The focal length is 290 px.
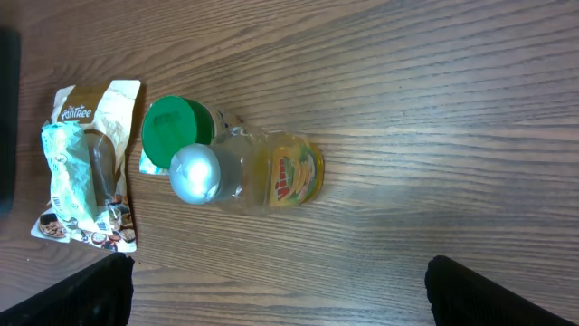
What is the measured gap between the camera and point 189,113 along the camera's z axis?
24.8 cm

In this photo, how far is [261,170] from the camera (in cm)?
17.6

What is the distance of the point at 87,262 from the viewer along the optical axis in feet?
1.371

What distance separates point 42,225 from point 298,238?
1.164 feet

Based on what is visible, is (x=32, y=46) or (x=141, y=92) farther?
(x=32, y=46)

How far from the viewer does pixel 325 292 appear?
11.00 inches

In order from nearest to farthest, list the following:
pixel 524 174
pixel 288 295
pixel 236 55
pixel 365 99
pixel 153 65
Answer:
pixel 524 174 → pixel 365 99 → pixel 288 295 → pixel 236 55 → pixel 153 65

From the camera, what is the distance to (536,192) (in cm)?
21.8

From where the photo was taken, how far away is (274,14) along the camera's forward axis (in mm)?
312

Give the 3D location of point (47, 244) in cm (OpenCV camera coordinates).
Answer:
(-37.7, 13.1, 45.7)

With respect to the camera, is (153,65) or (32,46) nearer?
(153,65)

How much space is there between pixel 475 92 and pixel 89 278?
274 millimetres

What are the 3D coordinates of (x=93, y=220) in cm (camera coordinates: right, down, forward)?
(-23.1, 7.0, 34.8)

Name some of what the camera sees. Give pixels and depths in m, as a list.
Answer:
- jar (178,132): 0.252 m
- bottle (263,172): 0.178 m
- pouch (100,109): 0.361 m

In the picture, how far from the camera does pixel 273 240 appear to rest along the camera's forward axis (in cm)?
30.3

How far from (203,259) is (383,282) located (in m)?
0.198

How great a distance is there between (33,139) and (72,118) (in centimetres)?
19.1

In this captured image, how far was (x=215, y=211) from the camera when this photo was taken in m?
0.333
